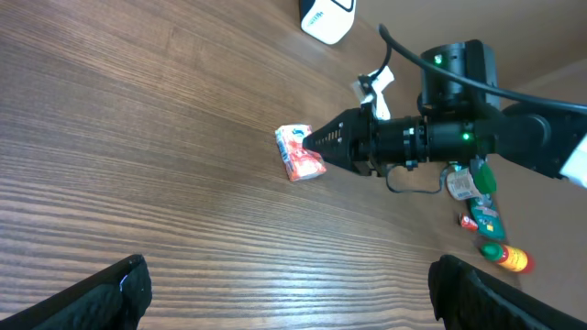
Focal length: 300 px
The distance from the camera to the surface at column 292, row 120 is 0.435 m.
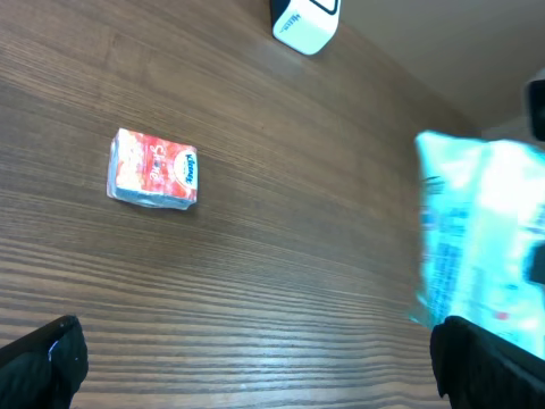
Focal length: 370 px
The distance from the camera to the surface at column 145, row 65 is 0.367 m.
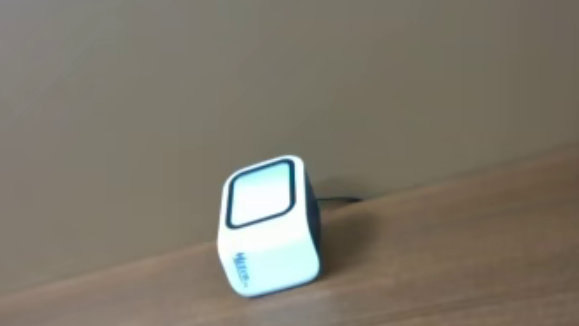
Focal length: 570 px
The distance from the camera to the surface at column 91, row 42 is 0.627 m.
